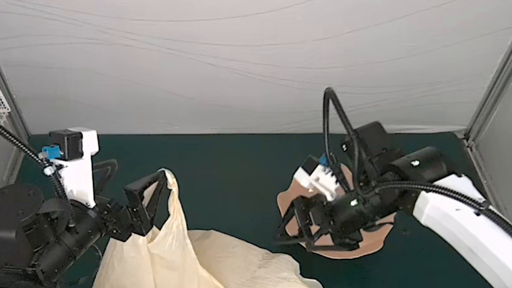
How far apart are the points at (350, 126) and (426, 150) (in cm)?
10.7
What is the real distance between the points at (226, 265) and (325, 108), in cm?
29.9
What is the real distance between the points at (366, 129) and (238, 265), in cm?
30.4
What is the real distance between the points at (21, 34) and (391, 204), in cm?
87.2
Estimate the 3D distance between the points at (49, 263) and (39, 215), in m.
0.09
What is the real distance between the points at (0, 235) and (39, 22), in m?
0.72
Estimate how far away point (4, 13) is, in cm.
100.4
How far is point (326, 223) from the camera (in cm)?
68.3
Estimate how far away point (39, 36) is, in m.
1.04
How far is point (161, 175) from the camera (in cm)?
63.0
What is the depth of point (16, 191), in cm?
48.9
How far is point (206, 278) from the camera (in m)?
0.70
